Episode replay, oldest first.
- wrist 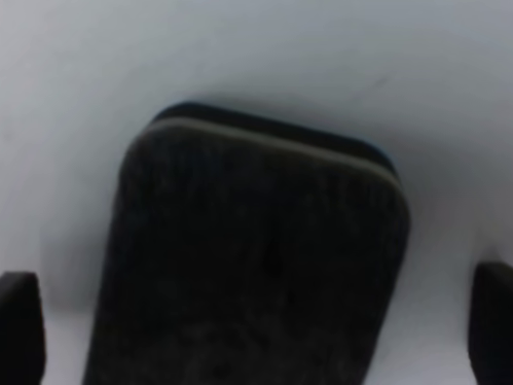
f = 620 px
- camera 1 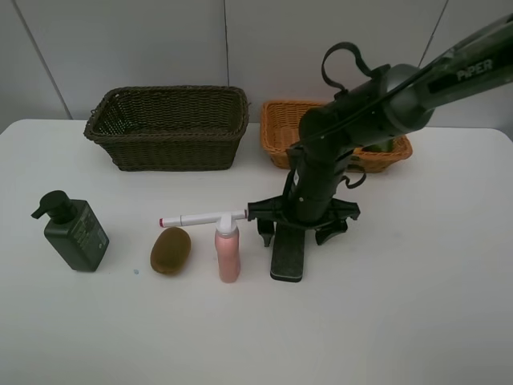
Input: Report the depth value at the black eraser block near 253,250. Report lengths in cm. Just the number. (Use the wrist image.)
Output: 11.2
